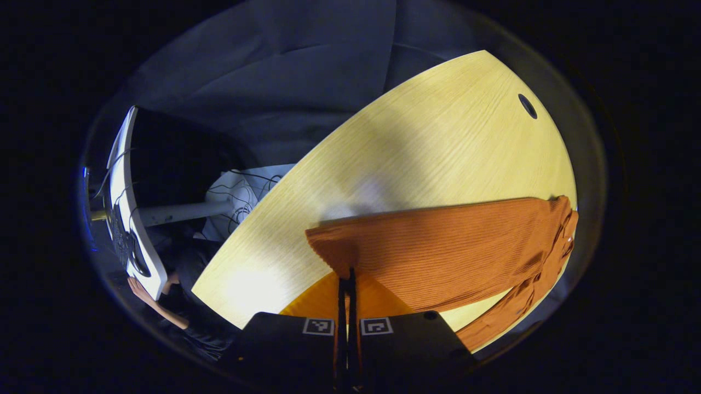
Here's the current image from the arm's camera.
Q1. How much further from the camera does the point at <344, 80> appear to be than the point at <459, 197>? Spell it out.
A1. ten inches

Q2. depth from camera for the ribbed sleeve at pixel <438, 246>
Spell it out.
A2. five inches

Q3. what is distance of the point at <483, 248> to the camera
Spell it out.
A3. five inches

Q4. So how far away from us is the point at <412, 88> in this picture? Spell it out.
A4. five inches

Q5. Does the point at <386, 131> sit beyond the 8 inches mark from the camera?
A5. no

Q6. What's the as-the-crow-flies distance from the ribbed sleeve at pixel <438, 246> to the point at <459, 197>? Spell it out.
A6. two inches

